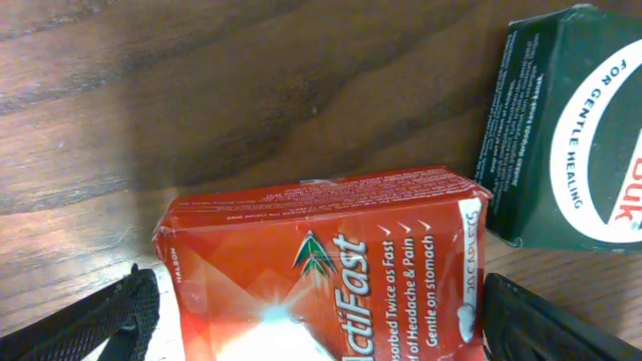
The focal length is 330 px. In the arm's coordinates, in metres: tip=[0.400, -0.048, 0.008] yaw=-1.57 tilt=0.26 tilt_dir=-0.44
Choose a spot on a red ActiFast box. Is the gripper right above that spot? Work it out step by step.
Red ActiFast box: at (321, 250)
Going straight down, the gripper lands at: (317, 298)
Offset right in the image: about -0.001 m
Offset up in the image: about 0.020 m
Image right, in the arm's axes = (cos(yaw), sin(yaw)) = (cos(-1.57), sin(-1.57)) = (0.001, -1.000)
Image up, in the arm's axes = (-sin(yaw), cos(yaw)) = (1.000, 0.001)
Move = offset right * image right + offset up * image up = -0.001 * (0.001, -1.000) + 0.020 * (1.000, 0.001) = (0.020, 0.001) m
Goal = tip + move = (0.400, -0.048) + (0.020, 0.001) = (0.420, -0.047) m
Length of the move = sqrt(0.020^2 + 0.001^2) = 0.02002 m
Lined up (within 0.02 m)? 0.02002 >= 0.02, so no
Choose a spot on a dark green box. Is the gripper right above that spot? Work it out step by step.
Dark green box: at (572, 130)
Going straight down, the gripper lands at: (317, 298)
Offset right in the image: about 0.064 m
Offset up in the image: about 0.049 m
Image right, in the arm's axes = (cos(yaw), sin(yaw)) = (cos(-1.57), sin(-1.57)) = (0.001, -1.000)
Image up, in the arm's axes = (-sin(yaw), cos(yaw)) = (1.000, 0.001)
Move = offset right * image right + offset up * image up = 0.064 * (0.001, -1.000) + 0.049 * (1.000, 0.001) = (0.049, -0.064) m
Goal = tip + move = (0.400, -0.048) + (0.049, -0.064) = (0.449, -0.112) m
Length of the move = sqrt(0.049^2 + (-0.064)^2) = 0.081 m
Lined up (within 0.02 m)? 0.081 >= 0.02, so no
